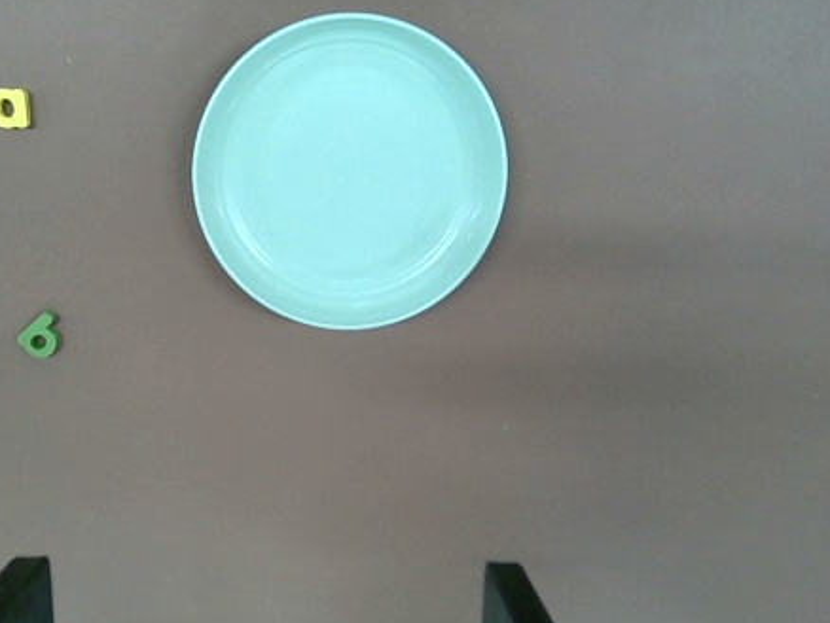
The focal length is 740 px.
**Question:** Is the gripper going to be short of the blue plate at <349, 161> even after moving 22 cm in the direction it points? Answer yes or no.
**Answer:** Yes

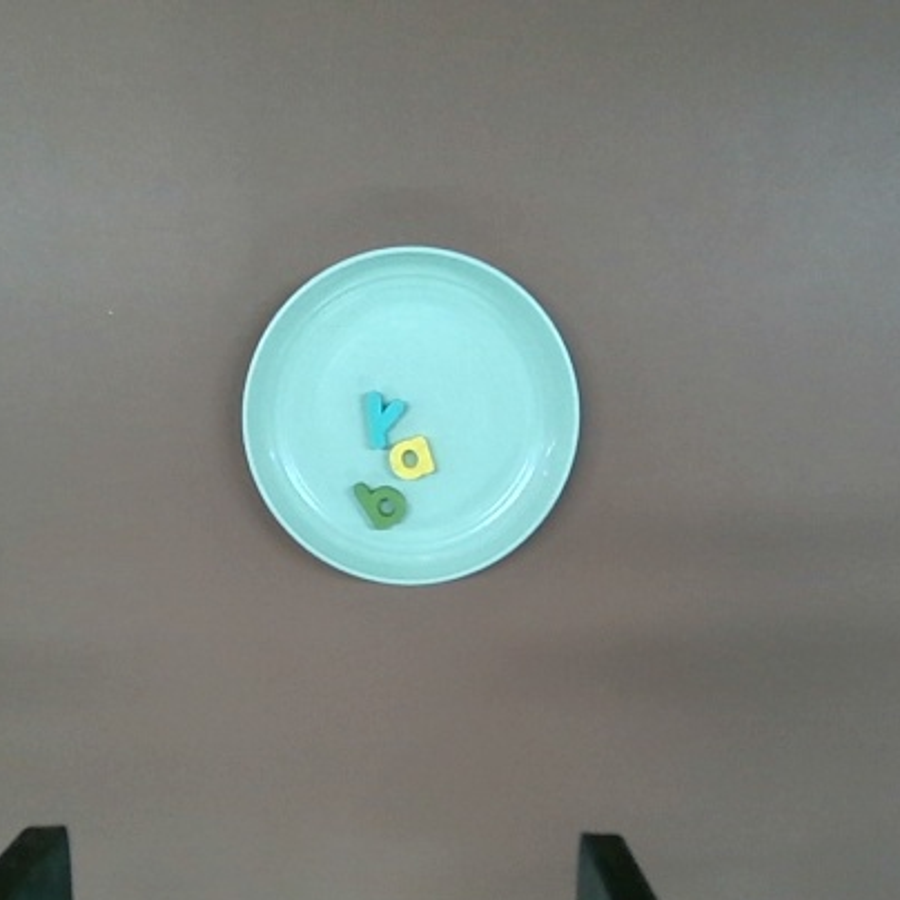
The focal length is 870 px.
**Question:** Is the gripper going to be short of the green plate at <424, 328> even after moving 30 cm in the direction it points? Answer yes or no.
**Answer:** Yes

